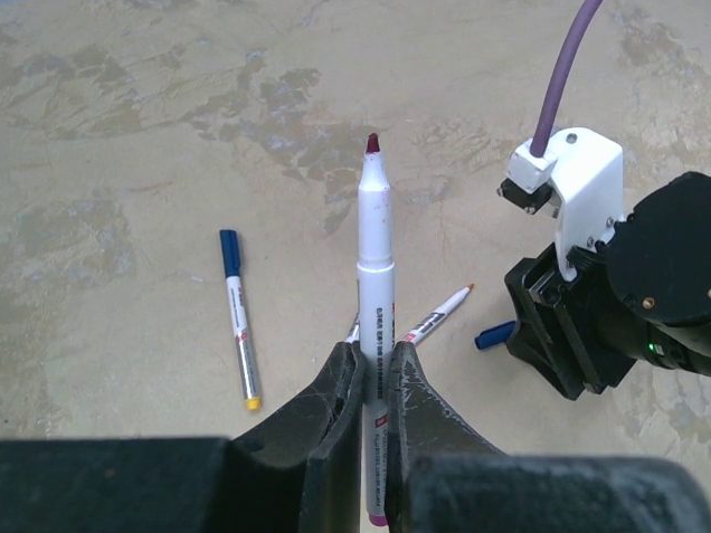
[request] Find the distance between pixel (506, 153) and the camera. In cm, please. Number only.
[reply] 44.2
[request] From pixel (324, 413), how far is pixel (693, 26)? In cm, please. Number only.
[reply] 67.0
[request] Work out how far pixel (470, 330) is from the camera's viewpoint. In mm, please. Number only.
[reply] 378
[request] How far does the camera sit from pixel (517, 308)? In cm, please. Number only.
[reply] 28.9
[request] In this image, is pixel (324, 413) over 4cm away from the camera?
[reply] Yes
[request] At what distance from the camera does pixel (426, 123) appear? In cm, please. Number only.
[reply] 44.9
